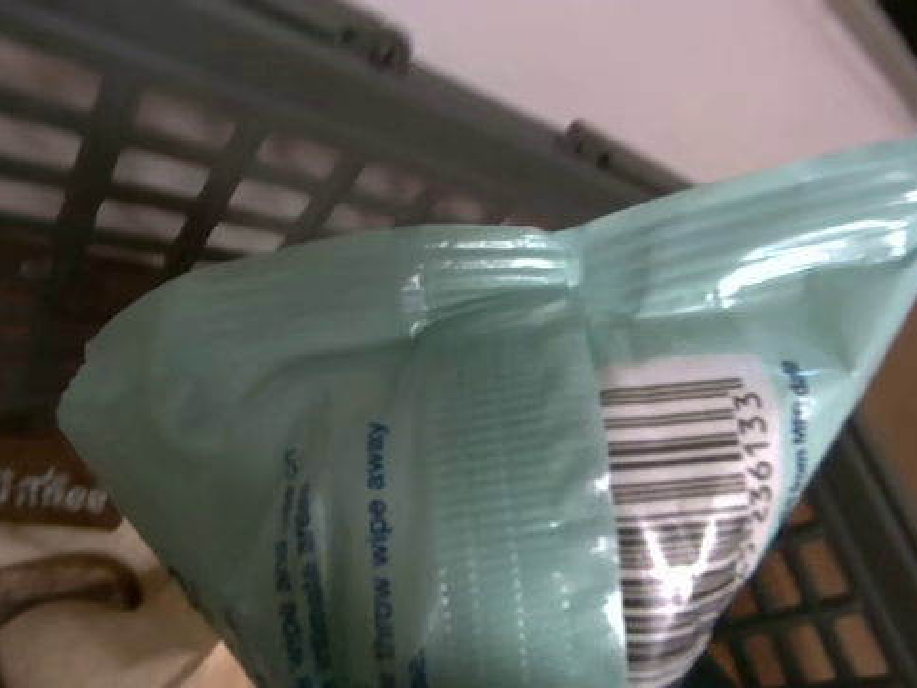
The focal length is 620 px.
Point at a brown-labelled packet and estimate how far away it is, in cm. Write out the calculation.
Position in the image: (4, 471)
Endpoints: (16, 520), (24, 409)
Apparent span = sqrt((24 - 16)^2 + (520 - 409)^2) = 111 px
Physical span: about 4.7 cm
Depth = focal length * physical span / apparent span = 620 * 4.7 / 111 = 26.3 cm
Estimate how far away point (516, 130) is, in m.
0.225
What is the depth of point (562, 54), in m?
0.341
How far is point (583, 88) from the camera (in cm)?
36.6
